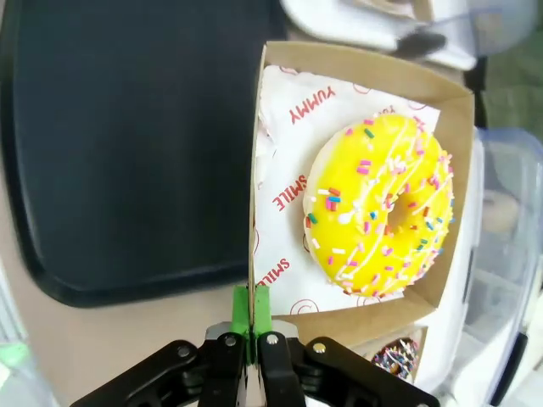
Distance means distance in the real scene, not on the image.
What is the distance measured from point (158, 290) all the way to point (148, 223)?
0.202ft

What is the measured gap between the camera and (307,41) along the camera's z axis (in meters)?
0.27

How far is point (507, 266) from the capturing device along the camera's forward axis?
0.33 m

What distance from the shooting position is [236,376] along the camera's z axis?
0.08 metres

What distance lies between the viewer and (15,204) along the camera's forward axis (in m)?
0.20

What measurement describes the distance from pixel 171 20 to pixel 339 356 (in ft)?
0.91

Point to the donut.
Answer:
[380, 206]

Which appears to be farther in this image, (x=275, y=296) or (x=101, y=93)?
(x=101, y=93)

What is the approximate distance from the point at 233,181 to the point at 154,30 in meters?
0.15

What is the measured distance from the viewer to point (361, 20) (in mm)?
276

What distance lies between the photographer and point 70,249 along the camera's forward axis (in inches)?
9.03

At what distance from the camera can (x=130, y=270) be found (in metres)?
0.25

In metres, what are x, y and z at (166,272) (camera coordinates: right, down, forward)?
(-0.096, 0.057, 0.265)

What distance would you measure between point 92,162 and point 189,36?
0.450ft

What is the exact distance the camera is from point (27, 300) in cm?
21.7

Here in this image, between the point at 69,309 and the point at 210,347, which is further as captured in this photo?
the point at 69,309

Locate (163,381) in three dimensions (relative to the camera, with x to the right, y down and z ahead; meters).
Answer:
(-0.033, 0.052, 0.079)
